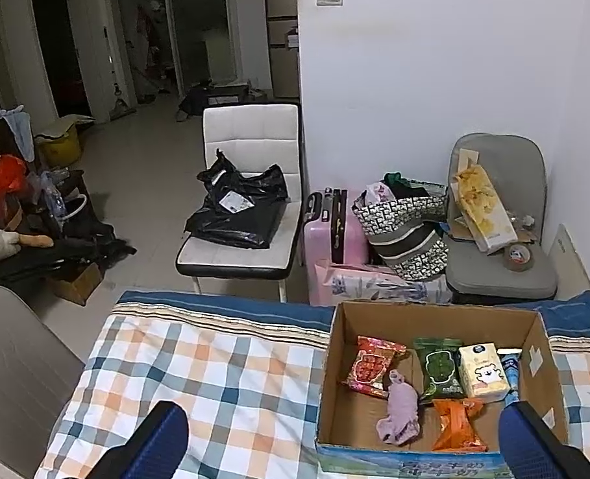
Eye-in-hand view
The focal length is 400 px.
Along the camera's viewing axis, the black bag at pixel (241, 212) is 57.4in out.
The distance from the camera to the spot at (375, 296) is 52.6in.
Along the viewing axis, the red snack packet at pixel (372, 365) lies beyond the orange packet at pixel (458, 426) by 4.9in.
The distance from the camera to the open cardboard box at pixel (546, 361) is 18.9in.
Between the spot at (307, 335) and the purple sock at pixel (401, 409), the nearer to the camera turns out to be the purple sock at pixel (401, 409).
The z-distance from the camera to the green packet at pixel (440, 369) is 21.8in.
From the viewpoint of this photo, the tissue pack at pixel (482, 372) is 20.7in away.
